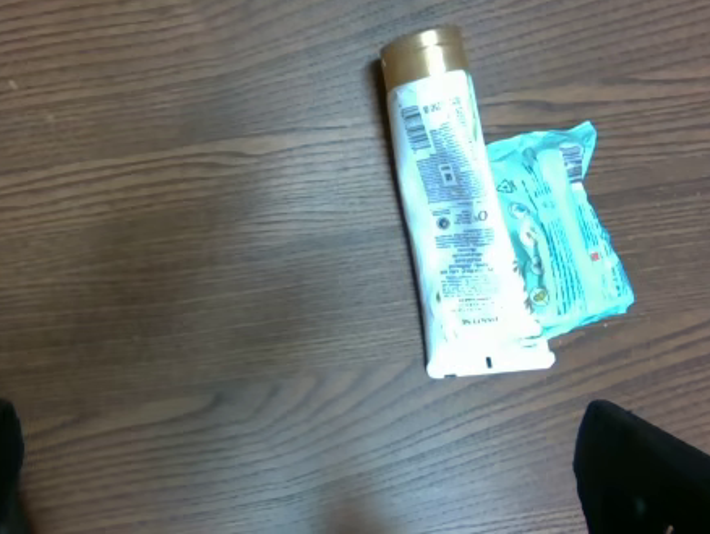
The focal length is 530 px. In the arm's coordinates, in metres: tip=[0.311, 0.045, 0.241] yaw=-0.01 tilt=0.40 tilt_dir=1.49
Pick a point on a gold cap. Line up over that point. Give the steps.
Gold cap: at (425, 54)
Where the gripper would land: (276, 273)
Gap right in the image: about 0.082 m
Gap up in the image: about 0.128 m
Image right, in the arm's axes = (cos(yaw), sin(yaw)) = (cos(-0.01), sin(-0.01)) = (1.000, -0.010)
Image up, in the arm's axes = (-sin(yaw), cos(yaw)) = (0.010, 1.000)
Move = gap right * image right + gap up * image up = 0.082 * (1.000, -0.010) + 0.128 * (0.010, 1.000) = (0.083, 0.127) m
Target = tip + move = (0.311, 0.045) + (0.083, 0.127) = (0.394, 0.172) m
Length of the move = sqrt(0.083^2 + 0.127^2) = 0.152 m
Lined up already (within 0.02 m)? 0.152 >= 0.02, so no
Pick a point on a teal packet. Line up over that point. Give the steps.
Teal packet: at (569, 265)
Where the gripper would land: (276, 273)
Gap right in the image: about 0.178 m
Gap up in the image: about 0.009 m
Image right, in the arm's axes = (cos(yaw), sin(yaw)) = (cos(-0.01), sin(-0.01)) = (1.000, -0.010)
Image up, in the arm's axes = (-sin(yaw), cos(yaw)) = (0.010, 1.000)
Move = gap right * image right + gap up * image up = 0.178 * (1.000, -0.010) + 0.009 * (0.010, 1.000) = (0.178, 0.007) m
Target = tip + move = (0.311, 0.045) + (0.178, 0.007) = (0.489, 0.052) m
Length of the move = sqrt(0.178^2 + 0.007^2) = 0.178 m
Lined up already (within 0.02 m)? 0.178 >= 0.02, so no
